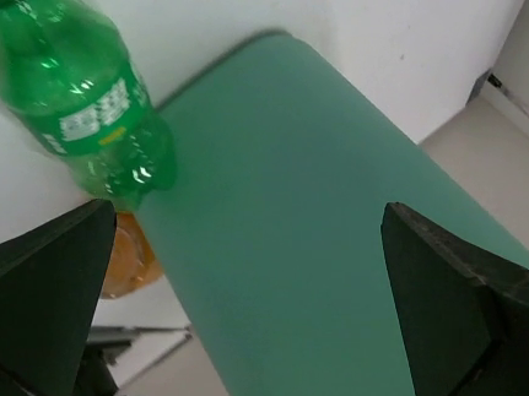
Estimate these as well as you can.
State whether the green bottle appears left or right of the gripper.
Left.

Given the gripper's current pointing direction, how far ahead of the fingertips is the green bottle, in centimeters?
7.3 cm.

